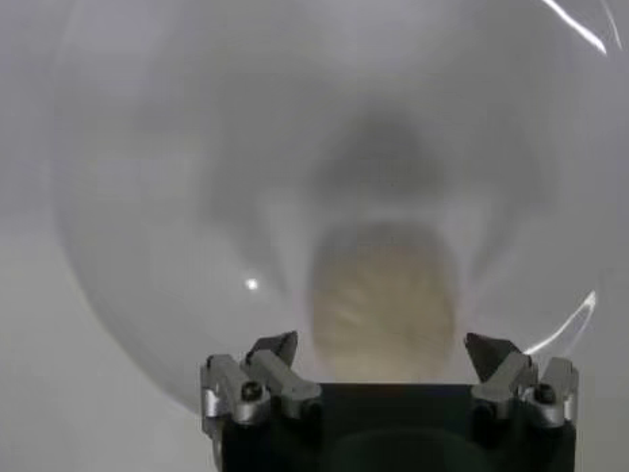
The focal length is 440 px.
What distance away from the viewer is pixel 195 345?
0.260m

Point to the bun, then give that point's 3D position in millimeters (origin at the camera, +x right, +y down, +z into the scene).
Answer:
[382, 303], at (40, 40, 260)

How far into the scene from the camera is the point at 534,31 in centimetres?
24.0

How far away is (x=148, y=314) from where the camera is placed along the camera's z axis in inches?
9.99

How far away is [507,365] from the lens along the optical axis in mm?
164

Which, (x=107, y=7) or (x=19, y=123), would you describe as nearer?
(x=107, y=7)

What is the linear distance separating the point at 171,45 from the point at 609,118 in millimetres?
250

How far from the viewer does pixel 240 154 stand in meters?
0.254

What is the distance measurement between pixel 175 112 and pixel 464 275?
190 mm

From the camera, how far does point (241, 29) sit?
0.801ft

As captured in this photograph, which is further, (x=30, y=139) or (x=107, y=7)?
(x=30, y=139)

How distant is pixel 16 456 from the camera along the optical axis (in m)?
0.277

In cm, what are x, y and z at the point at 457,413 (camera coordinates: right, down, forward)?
(4.8, 5.9, 14.3)

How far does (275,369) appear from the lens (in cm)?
16.5

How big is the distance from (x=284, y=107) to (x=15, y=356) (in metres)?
0.209

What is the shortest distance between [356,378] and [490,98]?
0.598 feet

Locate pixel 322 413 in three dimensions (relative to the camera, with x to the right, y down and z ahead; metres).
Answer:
(0.003, 0.059, 0.147)
